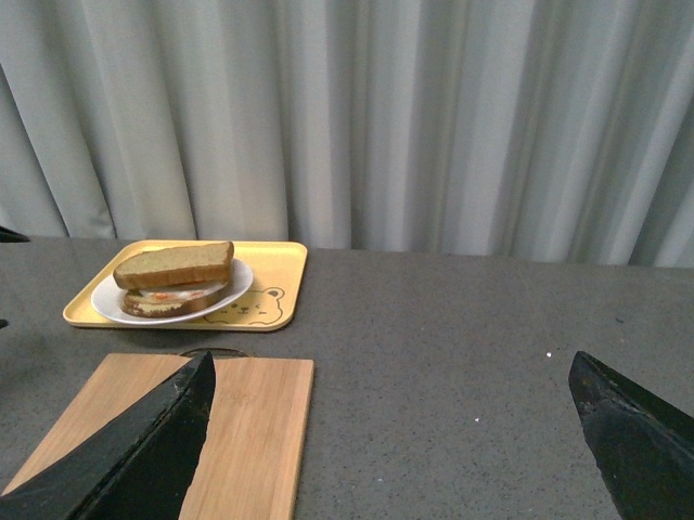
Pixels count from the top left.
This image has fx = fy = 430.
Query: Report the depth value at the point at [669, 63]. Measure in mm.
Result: 575 mm
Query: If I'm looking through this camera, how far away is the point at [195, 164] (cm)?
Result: 71 cm
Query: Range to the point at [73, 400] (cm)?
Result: 44 cm
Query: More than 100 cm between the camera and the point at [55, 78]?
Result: no
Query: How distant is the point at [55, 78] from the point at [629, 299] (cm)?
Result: 90 cm
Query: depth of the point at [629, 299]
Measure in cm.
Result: 62 cm
